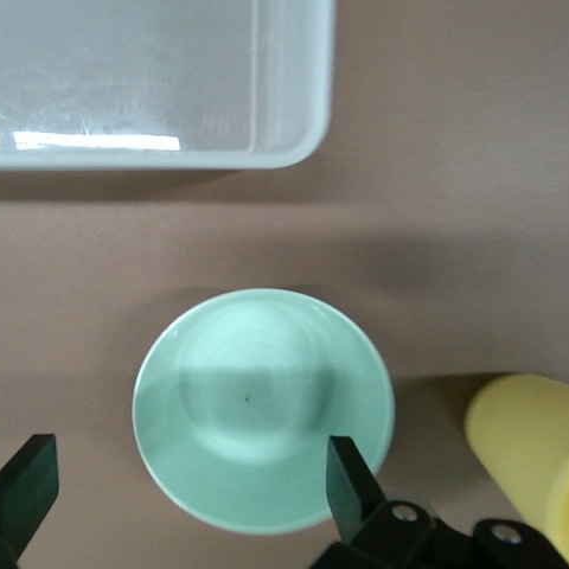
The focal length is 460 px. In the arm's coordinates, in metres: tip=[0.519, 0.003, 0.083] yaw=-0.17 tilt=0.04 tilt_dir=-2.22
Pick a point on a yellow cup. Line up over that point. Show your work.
Yellow cup: pixel (529, 423)
Going straight down, the gripper lands at: (204, 384)
Error right in the picture ≈ 0.149 m
Error up in the picture ≈ -0.006 m
Picture right, in the arm's axes = (cos(yaw), sin(yaw)) = (cos(-0.17), sin(-0.17)) = (0.986, -0.169)
Picture up, in the arm's axes = (-sin(yaw), cos(yaw)) = (0.169, 0.986)
Move = error right * picture right + error up * picture up = 0.149 * (0.986, -0.169) + (-0.006) * (0.169, 0.986) = (0.146, -0.031) m
New position = tip + move = (0.519, 0.003) + (0.146, -0.031) = (0.665, -0.028) m
Distance to move = sqrt(0.146^2 + (-0.031)^2) = 0.149 m
Lined up before the move (within 0.02 m)? 0.149 >= 0.02, so no
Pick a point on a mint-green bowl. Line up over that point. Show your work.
Mint-green bowl: pixel (262, 372)
Going straight down, the gripper lands at: (204, 384)
Error right in the picture ≈ 0.032 m
Error up in the picture ≈ 0.005 m
Picture right, in the arm's axes = (cos(yaw), sin(yaw)) = (cos(-0.17), sin(-0.17)) = (0.986, -0.169)
Picture up, in the arm's axes = (-sin(yaw), cos(yaw)) = (0.169, 0.986)
Move = error right * picture right + error up * picture up = 0.032 * (0.986, -0.169) + 0.005 * (0.169, 0.986) = (0.032, 0.000) m
New position = tip + move = (0.519, 0.003) + (0.032, 0.000) = (0.551, 0.003) m
Distance to move = sqrt(0.032^2 + 0.000^2) = 0.032 m
Lined up before the move (within 0.02 m)? 0.032 >= 0.02, so no
